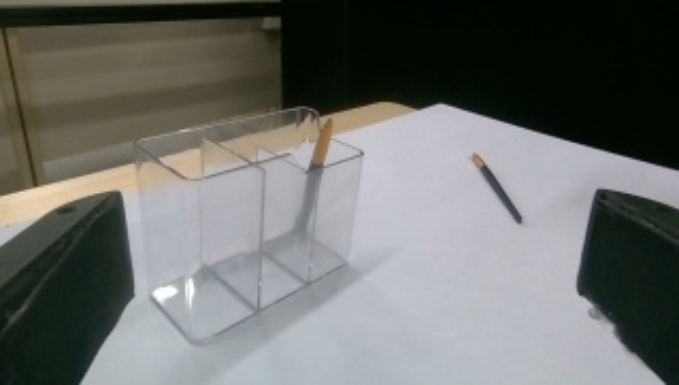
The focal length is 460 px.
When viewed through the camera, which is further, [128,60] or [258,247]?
[128,60]

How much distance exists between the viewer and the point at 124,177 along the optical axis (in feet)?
1.503

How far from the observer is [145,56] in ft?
4.915

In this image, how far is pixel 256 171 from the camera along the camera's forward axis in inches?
9.03

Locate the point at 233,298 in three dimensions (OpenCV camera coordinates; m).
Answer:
(-0.060, 0.059, 0.257)

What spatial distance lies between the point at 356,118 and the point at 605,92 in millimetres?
801

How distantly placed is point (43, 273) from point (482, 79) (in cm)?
146.1

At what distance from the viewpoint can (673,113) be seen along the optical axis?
42.83 inches

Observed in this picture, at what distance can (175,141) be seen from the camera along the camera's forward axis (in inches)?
9.95

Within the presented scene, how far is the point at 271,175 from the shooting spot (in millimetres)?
239

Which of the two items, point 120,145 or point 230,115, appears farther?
point 230,115

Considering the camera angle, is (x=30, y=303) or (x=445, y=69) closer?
(x=30, y=303)

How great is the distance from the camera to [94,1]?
4.128ft

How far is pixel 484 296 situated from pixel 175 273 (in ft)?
0.661

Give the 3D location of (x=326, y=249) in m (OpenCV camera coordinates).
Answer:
(-0.009, 0.038, 0.305)

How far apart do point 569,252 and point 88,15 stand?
3.322 ft

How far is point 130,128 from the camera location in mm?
1558

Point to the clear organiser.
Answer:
(245, 215)
